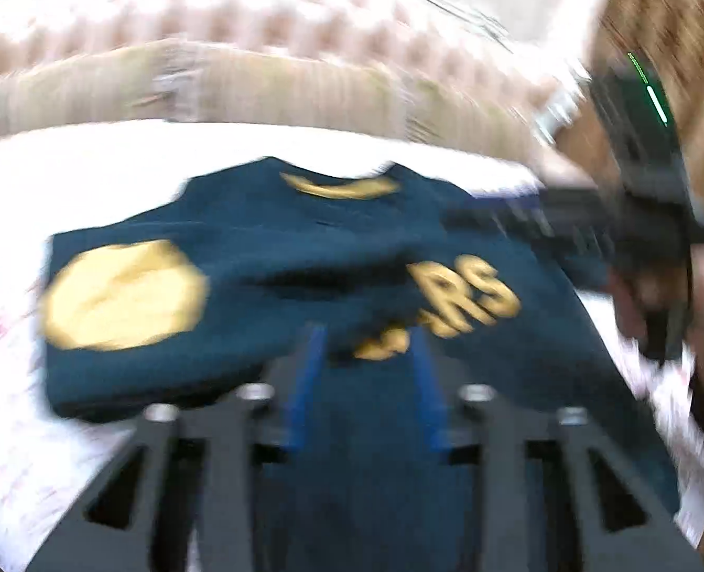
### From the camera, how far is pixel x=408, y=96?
The depth of pixel x=408, y=96 is 702 millimeters.

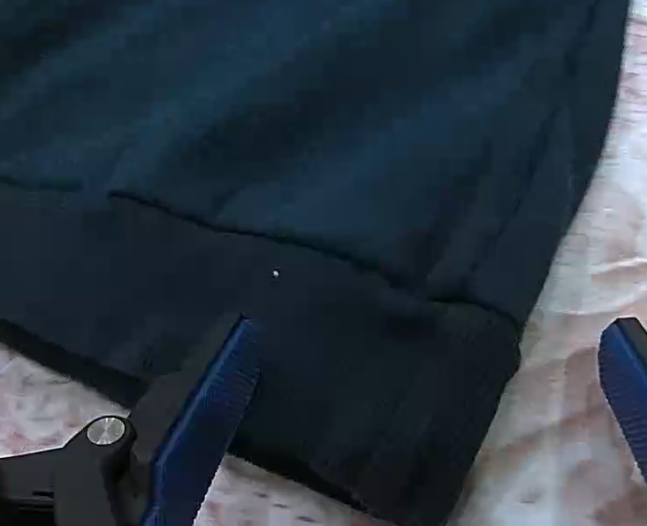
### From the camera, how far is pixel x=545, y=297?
The depth of pixel x=545, y=297 is 127 millimeters.

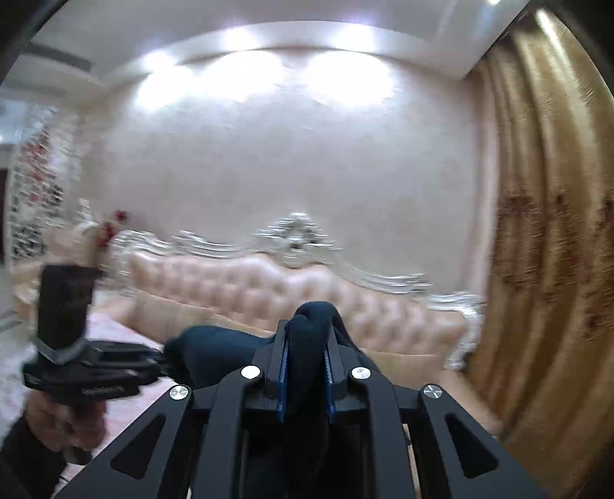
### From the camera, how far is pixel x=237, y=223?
The depth of pixel x=237, y=223 is 1336 millimeters.

